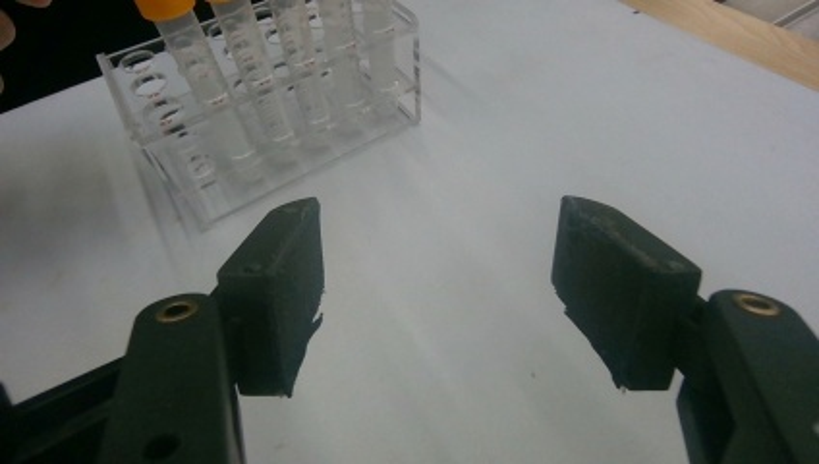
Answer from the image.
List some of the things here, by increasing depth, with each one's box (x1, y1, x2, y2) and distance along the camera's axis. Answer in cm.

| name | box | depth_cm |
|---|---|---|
| clear test tube | [209, 0, 294, 143] | 19.1 |
| clear plastic tube rack | [97, 0, 419, 228] | 20.4 |
| clear test tube | [268, 0, 330, 131] | 20.5 |
| clear test tube | [319, 0, 365, 110] | 21.3 |
| clear test tube | [135, 0, 259, 182] | 22.2 |
| clear test tube | [363, 0, 398, 93] | 23.3 |

